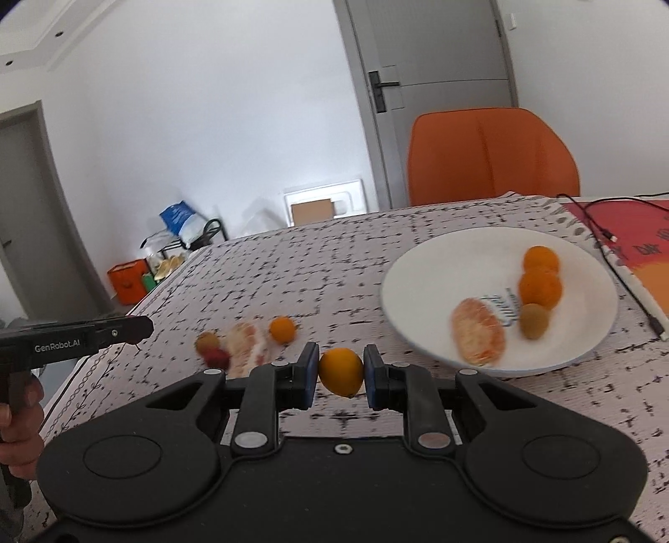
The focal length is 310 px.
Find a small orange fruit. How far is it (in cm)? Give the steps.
Position in the image: (282, 328)
Edge pixels: (273, 319), (293, 339)
Size in the image = sqrt((293 - 273)^2 + (339 - 319)^2) = 28 px
Actual size ≈ 2.6 cm
Depth = focal length * actual size / size in the image = 310 * 2.6 / 28 = 28.8 cm
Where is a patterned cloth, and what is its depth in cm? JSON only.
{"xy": [317, 274], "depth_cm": 38.2}
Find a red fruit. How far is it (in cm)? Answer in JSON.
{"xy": [217, 357], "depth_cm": 26.3}
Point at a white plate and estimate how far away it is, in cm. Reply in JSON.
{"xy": [477, 262], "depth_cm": 30.2}
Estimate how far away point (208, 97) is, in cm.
154.4
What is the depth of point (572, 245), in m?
0.248
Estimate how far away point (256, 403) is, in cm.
7.1
